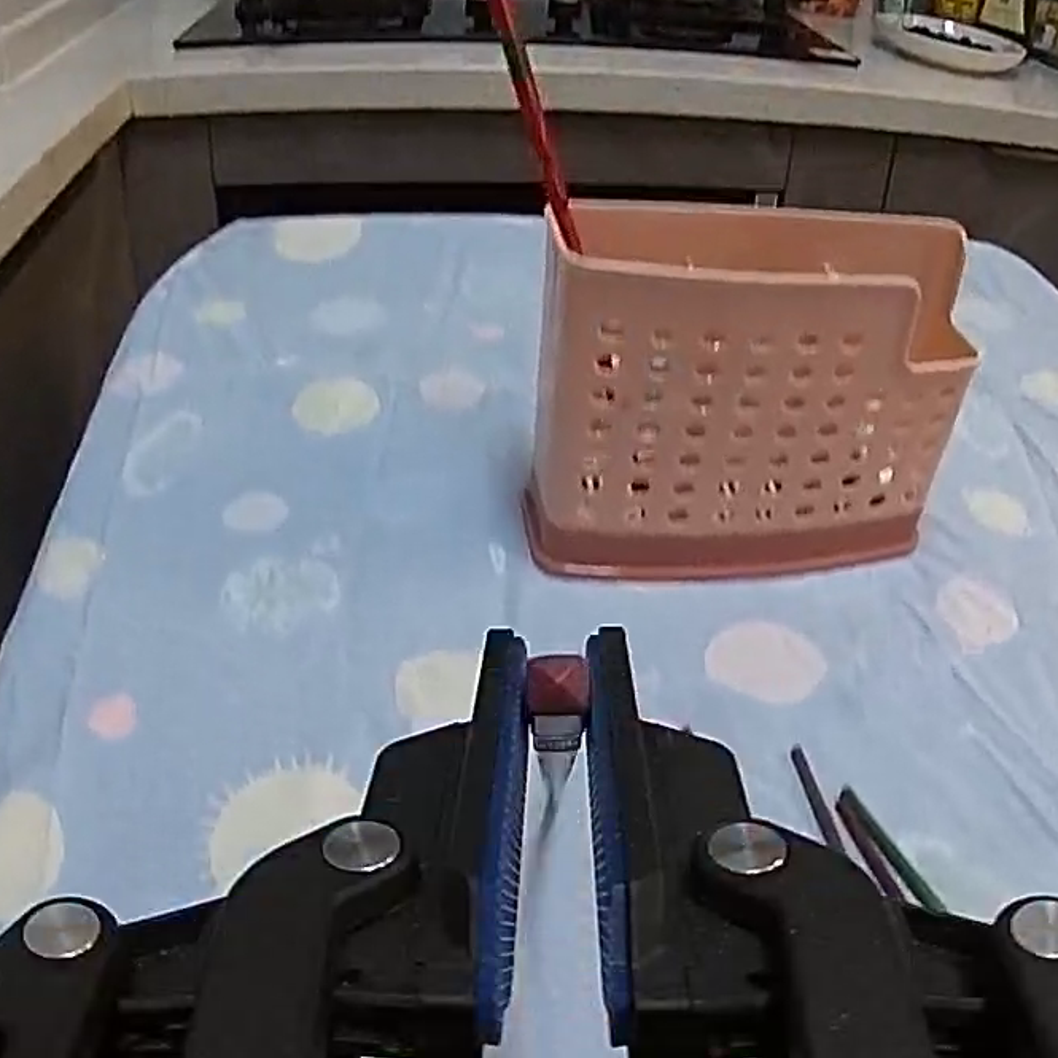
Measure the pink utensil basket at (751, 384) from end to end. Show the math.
True size ≈ 15.8 cm
Edge pixels: (743, 576), (763, 210)
Size in the image = √((763 − 743)² + (576 − 210)²) = 367 px
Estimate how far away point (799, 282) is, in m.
0.343
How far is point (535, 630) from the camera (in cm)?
38.5
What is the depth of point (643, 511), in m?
0.400
